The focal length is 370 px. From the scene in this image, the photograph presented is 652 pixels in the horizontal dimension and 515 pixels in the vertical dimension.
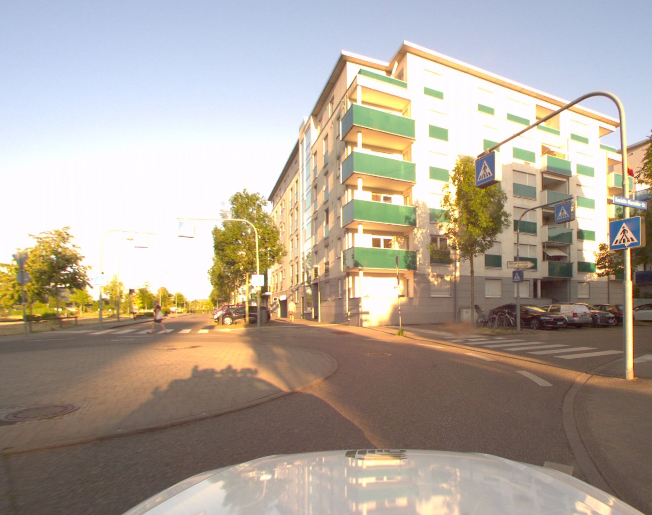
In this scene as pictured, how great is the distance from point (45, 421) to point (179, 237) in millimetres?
16203

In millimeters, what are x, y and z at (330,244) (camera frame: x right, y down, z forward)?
(527, -934, 28447)

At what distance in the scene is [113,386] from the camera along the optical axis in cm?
747

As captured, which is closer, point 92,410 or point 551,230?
point 92,410

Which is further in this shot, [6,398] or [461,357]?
[461,357]

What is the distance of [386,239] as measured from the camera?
1002 inches

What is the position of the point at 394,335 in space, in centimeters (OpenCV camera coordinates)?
(344, 377, 1783)

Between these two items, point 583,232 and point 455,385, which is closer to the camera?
point 455,385

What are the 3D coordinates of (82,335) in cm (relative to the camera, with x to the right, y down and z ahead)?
(-1318, 430, 2186)

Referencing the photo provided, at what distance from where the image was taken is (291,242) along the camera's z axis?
4318 centimetres

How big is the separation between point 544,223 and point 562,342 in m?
21.5

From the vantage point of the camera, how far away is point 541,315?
62.9 feet

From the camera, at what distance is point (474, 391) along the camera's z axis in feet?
20.7

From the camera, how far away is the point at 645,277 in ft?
115

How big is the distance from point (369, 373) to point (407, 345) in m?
5.76

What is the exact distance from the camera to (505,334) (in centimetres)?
1668

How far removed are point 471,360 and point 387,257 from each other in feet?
44.3

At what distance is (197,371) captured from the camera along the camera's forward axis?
872 cm

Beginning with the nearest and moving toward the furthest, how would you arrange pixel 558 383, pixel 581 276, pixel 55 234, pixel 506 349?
pixel 558 383 → pixel 506 349 → pixel 55 234 → pixel 581 276

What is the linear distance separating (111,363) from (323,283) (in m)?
20.6

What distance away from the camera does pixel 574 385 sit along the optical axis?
21.4 feet

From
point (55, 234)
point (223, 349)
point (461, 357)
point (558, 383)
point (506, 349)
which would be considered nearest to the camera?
point (558, 383)

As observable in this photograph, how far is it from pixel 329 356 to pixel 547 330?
14.9 meters
